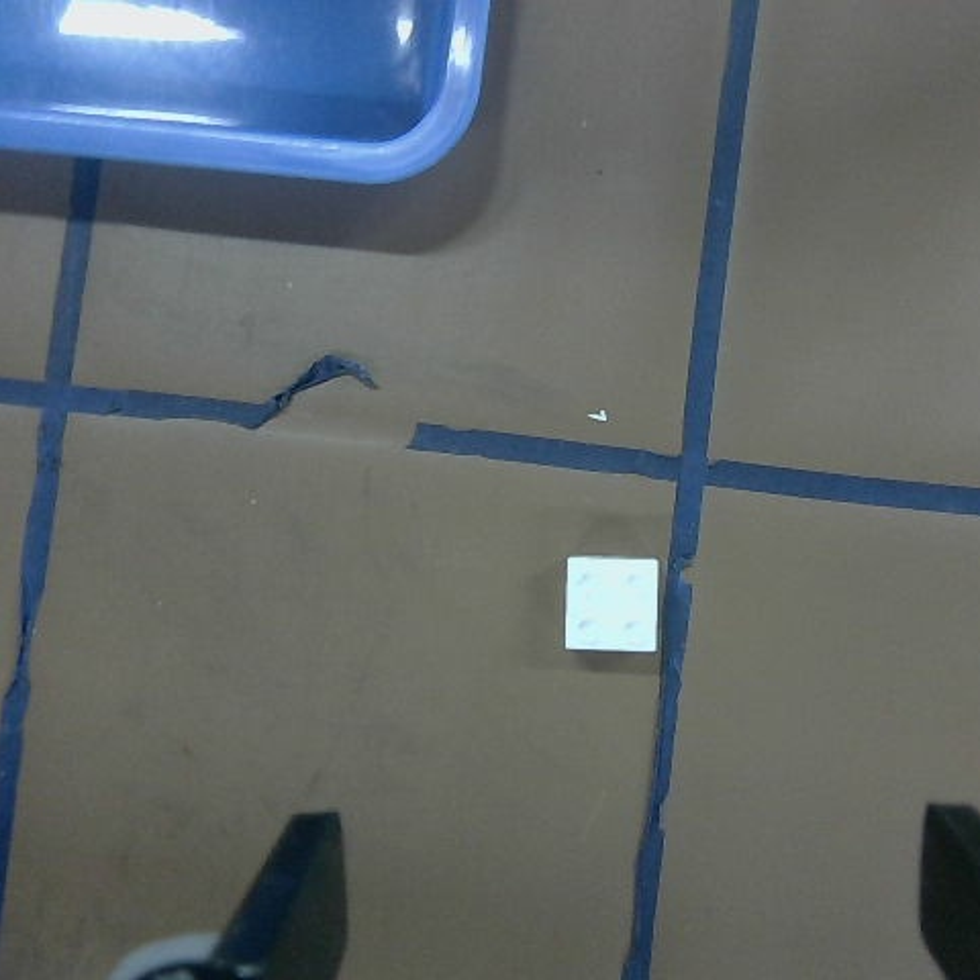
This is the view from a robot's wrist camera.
> Is the blue tray at (x=337, y=90) left or right of the gripper, and by how much?
Left 9.6 centimeters.
> Along the approach vector, what's the offset from the TCP to the blue tray at (x=337, y=90)?
21.2 centimeters.
